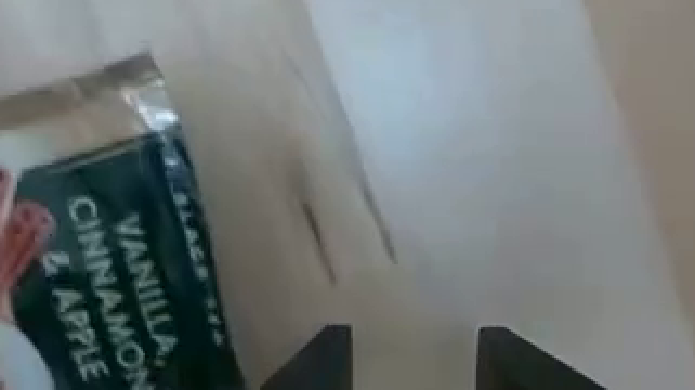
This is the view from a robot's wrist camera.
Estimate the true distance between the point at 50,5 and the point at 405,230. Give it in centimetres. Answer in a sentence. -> Taking depth into account, the point at 50,5 and the point at 405,230 are 6.4 centimeters apart.
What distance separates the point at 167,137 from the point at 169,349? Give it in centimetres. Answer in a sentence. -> Between the point at 167,137 and the point at 169,349, the distance is 3.2 centimeters.
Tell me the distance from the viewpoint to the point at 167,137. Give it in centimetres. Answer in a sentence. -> The camera is separated from the point at 167,137 by 10.7 centimeters.
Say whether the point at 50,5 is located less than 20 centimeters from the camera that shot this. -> Yes
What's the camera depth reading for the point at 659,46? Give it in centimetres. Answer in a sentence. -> The distance from the camera to the point at 659,46 comes out to 11.9 centimeters.
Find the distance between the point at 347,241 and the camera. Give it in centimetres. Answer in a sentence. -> The estimated depth of the point at 347,241 from the camera is 11.2 centimeters.
